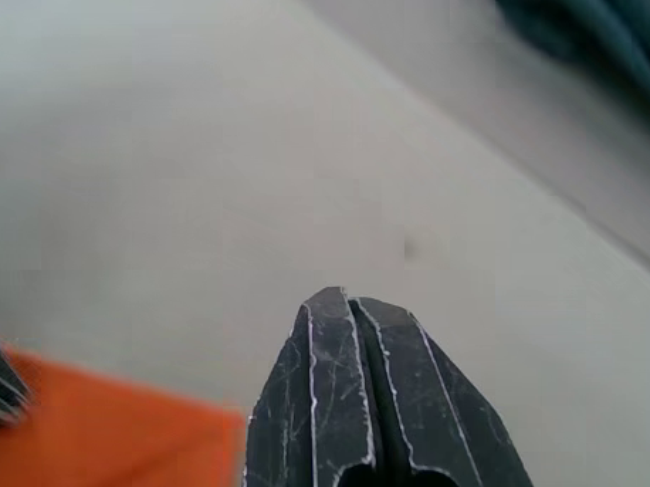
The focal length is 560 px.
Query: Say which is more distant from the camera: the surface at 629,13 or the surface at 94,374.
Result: surface at 629,13
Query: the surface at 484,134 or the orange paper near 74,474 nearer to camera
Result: orange paper near 74,474
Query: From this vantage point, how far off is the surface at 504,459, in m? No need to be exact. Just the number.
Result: 0.06
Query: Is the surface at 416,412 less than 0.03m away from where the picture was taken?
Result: No
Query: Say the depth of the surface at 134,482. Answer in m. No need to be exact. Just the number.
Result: 0.10
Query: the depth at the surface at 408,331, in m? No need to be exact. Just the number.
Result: 0.08
